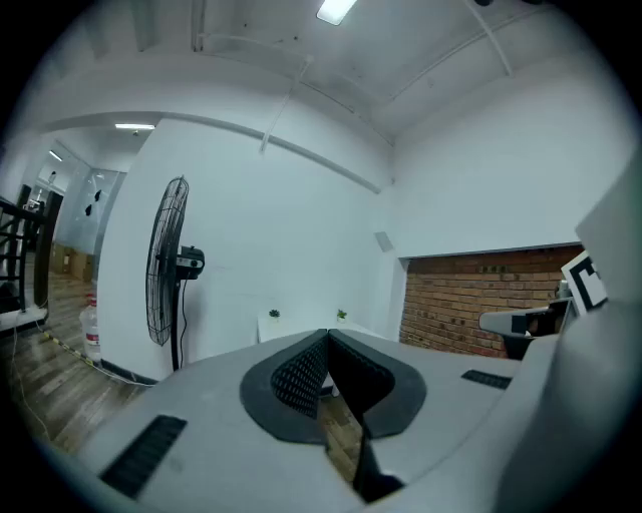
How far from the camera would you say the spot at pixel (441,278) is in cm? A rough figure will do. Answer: 109 cm.
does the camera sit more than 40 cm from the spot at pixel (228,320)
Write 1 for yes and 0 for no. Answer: 1
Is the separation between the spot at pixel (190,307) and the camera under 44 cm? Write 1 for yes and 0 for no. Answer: 0
